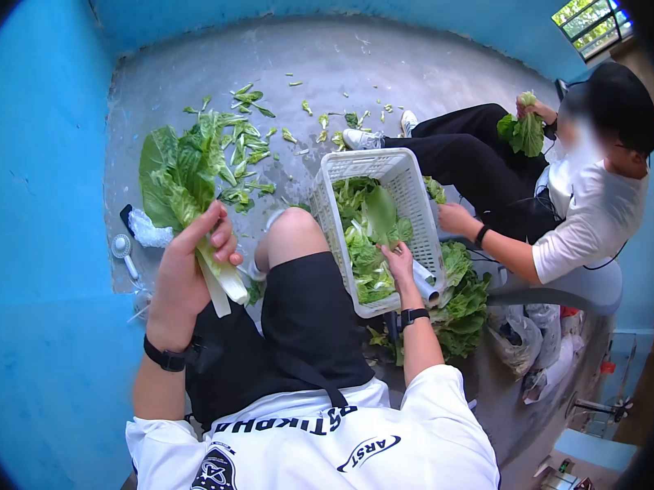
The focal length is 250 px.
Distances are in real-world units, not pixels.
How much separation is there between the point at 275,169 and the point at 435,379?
950mm

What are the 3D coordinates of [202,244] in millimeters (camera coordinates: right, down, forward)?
(-137, 0, 252)

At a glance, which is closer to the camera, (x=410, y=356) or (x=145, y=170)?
(x=145, y=170)

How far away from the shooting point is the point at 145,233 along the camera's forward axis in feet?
2.616

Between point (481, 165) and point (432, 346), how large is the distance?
1.986 ft

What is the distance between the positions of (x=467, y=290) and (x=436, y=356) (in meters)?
0.490

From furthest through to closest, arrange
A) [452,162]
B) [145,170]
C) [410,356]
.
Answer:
1. [452,162]
2. [410,356]
3. [145,170]

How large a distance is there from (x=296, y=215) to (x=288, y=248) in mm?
62

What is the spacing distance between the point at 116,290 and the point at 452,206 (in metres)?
1.255

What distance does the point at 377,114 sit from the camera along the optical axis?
1.166m

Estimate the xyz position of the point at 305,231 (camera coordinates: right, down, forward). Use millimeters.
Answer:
(-37, -23, 435)

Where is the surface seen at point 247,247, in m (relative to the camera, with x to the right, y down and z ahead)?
(-0.311, 0.011, 0.950)

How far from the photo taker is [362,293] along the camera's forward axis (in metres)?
0.887

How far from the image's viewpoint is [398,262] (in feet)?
1.929

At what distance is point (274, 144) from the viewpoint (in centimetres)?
102.5

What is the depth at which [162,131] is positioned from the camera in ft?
0.796

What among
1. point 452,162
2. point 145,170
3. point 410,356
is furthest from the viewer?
point 452,162

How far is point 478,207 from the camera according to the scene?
2.538 ft

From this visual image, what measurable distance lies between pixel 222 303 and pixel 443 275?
75.5 cm

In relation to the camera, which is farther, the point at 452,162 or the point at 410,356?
the point at 452,162

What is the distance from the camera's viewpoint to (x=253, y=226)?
3.203ft

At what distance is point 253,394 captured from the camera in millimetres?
385
